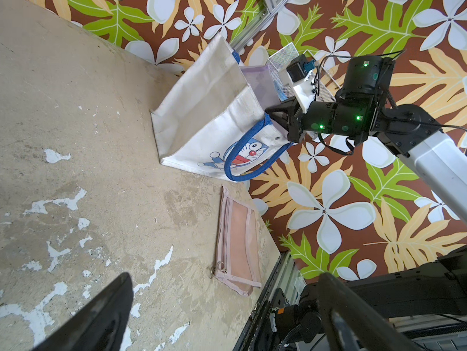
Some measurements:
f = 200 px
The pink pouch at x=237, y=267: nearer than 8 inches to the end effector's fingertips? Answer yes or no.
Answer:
no
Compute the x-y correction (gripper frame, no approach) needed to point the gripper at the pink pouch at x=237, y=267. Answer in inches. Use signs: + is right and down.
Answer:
(1.0, 10.7)
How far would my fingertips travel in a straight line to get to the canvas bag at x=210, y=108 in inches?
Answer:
13.6
